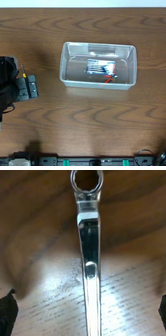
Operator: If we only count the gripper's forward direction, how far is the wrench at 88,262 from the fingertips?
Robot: 0.005 m.
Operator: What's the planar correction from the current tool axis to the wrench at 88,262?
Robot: Right 0.001 m and up 0.029 m.
